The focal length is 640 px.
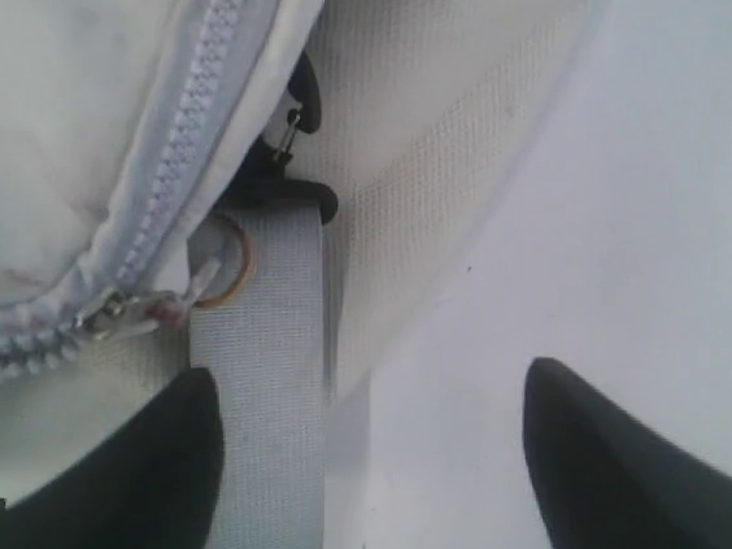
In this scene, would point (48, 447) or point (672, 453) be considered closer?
point (672, 453)

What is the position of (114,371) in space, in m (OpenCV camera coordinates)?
(-0.076, 0.029, 0.194)

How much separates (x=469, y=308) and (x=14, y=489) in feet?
0.51

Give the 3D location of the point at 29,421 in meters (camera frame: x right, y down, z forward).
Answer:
(-0.101, 0.044, 0.194)

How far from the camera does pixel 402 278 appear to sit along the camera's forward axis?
22.2 centimetres

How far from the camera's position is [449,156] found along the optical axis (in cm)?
21.7

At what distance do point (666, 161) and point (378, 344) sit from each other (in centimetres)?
12.3

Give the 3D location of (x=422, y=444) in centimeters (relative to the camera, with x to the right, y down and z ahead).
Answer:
(2.0, 6.0, 23.0)

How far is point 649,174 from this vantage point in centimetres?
23.3

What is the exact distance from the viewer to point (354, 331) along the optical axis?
0.22 m

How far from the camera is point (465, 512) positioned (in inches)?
9.22

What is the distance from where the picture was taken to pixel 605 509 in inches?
3.41

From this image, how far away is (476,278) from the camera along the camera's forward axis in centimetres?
22.8

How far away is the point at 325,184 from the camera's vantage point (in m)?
0.20

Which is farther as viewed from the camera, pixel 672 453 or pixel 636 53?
pixel 636 53

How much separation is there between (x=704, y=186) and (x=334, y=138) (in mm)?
138

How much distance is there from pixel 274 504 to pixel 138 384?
5.5 centimetres

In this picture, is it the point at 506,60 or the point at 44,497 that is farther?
the point at 506,60

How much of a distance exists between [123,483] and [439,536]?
17.7cm

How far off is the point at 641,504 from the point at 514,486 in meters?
0.17

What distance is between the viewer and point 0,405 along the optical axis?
19.1cm
